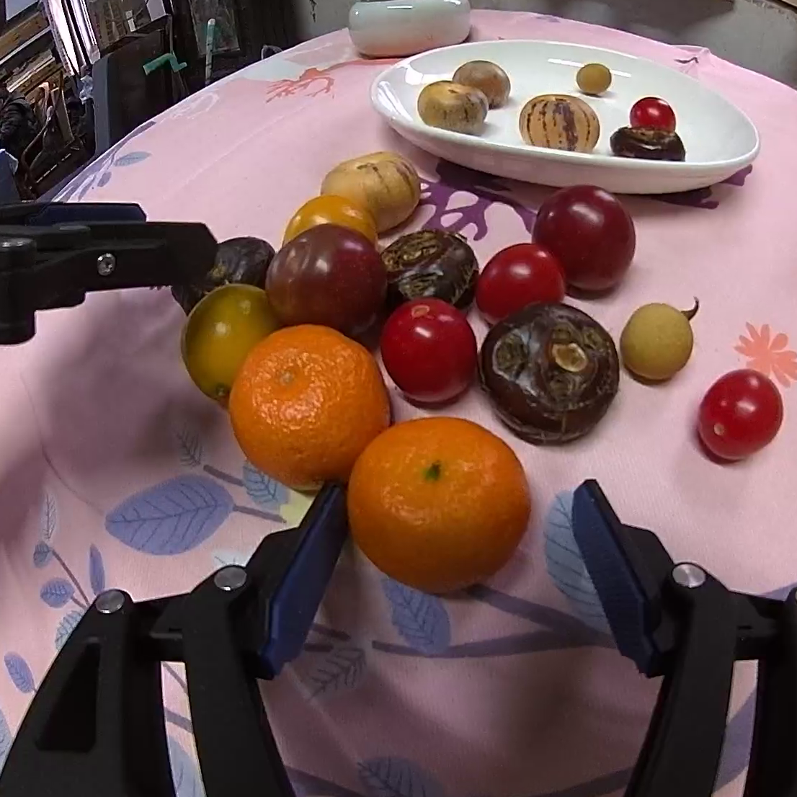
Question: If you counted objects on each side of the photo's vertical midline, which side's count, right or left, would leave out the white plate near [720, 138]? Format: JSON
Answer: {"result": "left"}

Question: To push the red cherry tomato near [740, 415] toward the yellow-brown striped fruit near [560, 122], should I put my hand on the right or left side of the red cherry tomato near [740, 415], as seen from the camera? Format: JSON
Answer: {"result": "right"}

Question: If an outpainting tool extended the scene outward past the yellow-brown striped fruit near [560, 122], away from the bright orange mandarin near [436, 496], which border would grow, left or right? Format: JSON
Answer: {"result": "right"}

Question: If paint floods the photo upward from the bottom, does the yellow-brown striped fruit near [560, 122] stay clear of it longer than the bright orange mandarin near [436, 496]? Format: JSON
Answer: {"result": "yes"}

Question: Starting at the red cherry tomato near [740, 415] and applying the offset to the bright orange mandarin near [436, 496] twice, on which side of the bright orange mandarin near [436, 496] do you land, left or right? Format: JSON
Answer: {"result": "left"}

